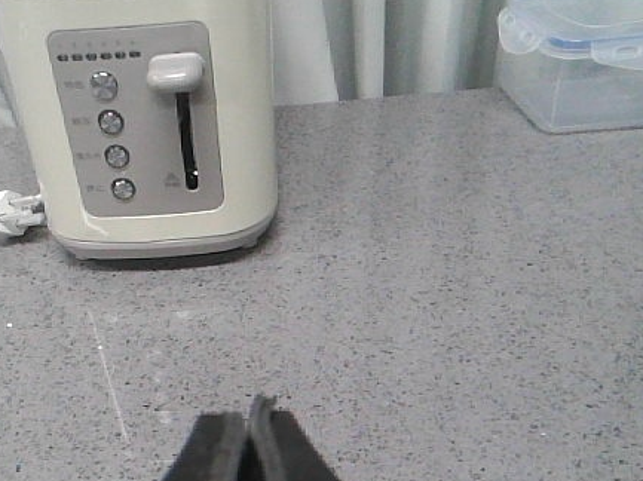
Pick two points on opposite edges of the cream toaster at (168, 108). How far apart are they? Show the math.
Actual span ~ 14.5 cm
Edges: (17, 115), (273, 104)
Apparent span = sqrt((273 - 17)**2 + (115 - 104)**2) = 256 px
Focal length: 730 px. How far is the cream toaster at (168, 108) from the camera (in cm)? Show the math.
Depth = focal length * actual span / apparent span = 730 * 14.5 / 256 = 41.3 cm
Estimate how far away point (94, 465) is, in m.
0.34
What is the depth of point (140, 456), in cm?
34.4
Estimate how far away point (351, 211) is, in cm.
50.7
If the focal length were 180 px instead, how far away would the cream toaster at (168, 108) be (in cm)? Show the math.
Depth = focal length * actual span / apparent span = 180 * 14.5 / 256 = 10.2 cm
